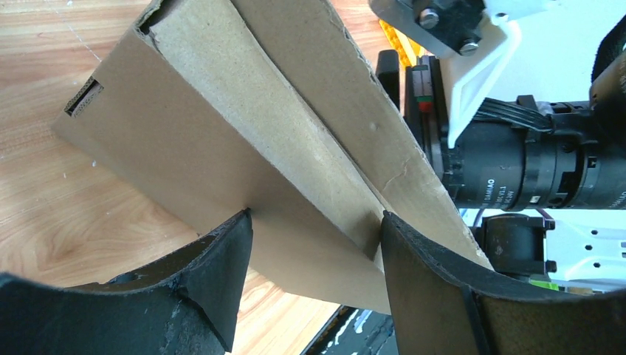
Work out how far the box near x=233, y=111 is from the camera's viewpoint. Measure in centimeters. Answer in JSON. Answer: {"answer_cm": 9.8}
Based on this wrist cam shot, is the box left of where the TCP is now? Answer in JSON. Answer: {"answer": true}
